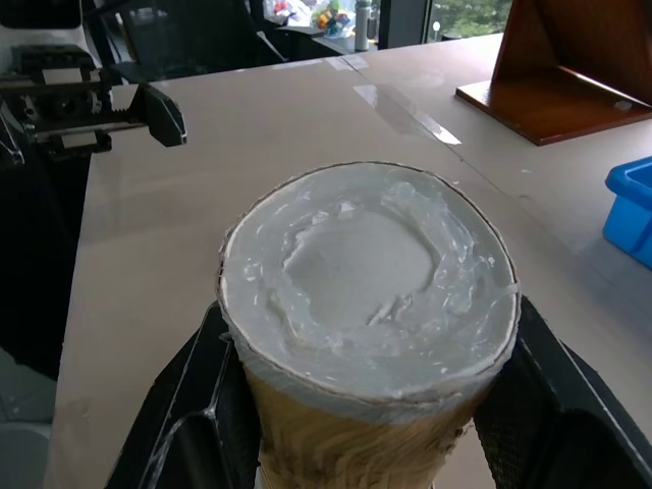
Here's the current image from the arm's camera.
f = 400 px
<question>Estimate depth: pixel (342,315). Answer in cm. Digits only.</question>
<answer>6.3</answer>
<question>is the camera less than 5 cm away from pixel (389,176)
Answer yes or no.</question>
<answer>No.</answer>
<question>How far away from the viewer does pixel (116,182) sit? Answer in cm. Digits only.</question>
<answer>41.4</answer>
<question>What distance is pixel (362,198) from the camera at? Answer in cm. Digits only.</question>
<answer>7.7</answer>
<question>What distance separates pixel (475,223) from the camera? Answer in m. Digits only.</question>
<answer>0.073</answer>
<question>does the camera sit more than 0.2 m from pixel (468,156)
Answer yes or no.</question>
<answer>Yes.</answer>
